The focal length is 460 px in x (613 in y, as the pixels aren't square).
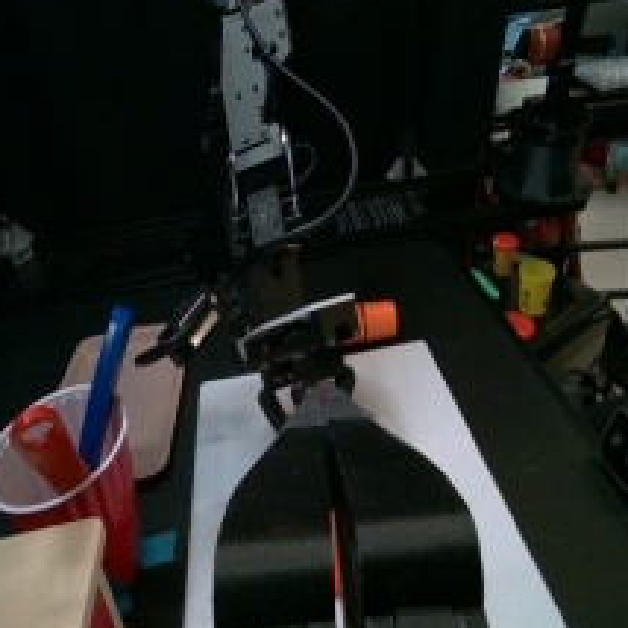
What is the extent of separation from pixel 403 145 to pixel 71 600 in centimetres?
75.3

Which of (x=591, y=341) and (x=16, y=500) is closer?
(x=16, y=500)

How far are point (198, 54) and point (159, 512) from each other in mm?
553

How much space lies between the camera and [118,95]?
74.1 centimetres

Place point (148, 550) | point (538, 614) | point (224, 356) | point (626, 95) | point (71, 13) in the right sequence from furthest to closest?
point (626, 95) → point (71, 13) → point (224, 356) → point (148, 550) → point (538, 614)

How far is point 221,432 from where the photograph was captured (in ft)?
1.492

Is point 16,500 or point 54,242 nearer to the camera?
point 16,500

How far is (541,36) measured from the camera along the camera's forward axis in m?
1.498

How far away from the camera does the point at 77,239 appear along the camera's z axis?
0.800m

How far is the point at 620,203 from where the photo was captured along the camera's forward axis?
2.293 meters

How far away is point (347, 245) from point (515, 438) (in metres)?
0.347

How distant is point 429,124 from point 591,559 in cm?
63.4

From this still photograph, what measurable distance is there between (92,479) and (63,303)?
1.445 ft

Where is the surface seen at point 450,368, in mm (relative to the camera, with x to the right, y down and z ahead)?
(146, 44, 491)

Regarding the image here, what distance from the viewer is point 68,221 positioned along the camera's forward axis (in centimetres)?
80.8

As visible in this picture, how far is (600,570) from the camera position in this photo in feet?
1.063

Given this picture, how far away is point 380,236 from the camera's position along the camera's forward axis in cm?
69.6

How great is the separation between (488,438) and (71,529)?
0.340 m

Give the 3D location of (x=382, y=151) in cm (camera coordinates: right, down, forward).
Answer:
(12.6, -22.3, 84.8)

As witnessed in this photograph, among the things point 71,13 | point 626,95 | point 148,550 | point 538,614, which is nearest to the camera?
point 538,614

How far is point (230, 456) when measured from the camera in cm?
43.3

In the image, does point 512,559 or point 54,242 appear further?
point 54,242

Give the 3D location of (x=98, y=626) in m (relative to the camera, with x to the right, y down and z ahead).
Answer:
(-0.122, 0.133, 0.253)
